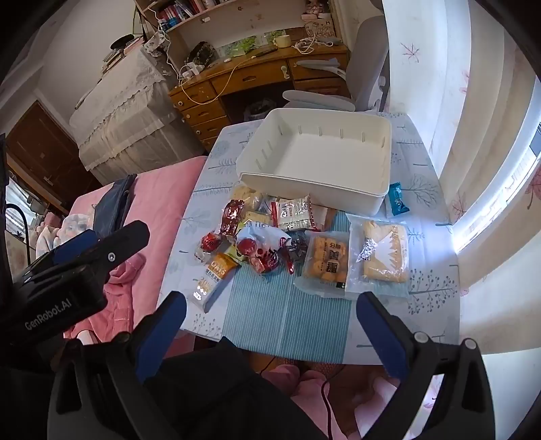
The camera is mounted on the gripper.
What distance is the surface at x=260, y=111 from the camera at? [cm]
148.6 cm
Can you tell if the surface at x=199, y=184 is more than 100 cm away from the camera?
No
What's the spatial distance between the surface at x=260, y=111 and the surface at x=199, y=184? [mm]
1245 mm
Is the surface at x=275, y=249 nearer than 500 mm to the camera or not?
Yes
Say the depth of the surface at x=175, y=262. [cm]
48.0 cm
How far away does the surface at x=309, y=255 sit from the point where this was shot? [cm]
34.8 cm
